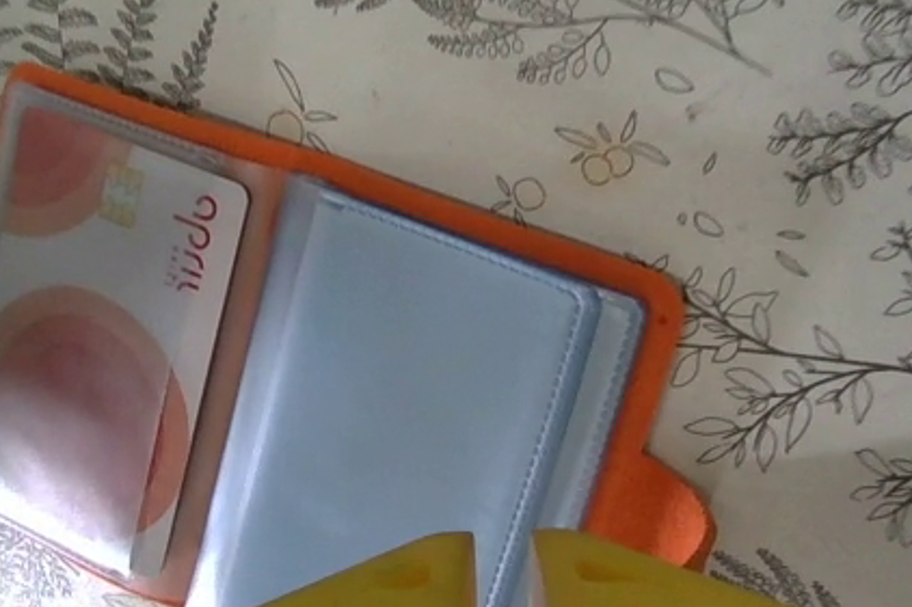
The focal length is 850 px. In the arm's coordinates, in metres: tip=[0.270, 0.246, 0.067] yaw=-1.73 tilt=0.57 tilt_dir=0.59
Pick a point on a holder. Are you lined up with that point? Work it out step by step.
Holder: at (422, 400)
Spot straight below the gripper: (617, 458)
Offset right in the picture ≈ -0.035 m
Offset up in the picture ≈ 0.008 m
Picture right, in the arm's axes = (cos(yaw), sin(yaw)) = (cos(-1.73), sin(-1.73)) = (-0.159, -0.987)
Picture up, in the arm's axes = (-sin(yaw), cos(yaw)) = (0.987, -0.159)
Move = offset right · picture right + offset up · picture up = -0.035 · (-0.159, -0.987) + 0.008 · (0.987, -0.159) = (0.013, 0.033) m
Target = tip + move = (0.270, 0.246) + (0.013, 0.033) = (0.283, 0.279) m
Distance to move = √(0.013² + 0.033²) = 0.035 m
Lined up (within 0.02 m)? 0.035 ≥ 0.02, so no
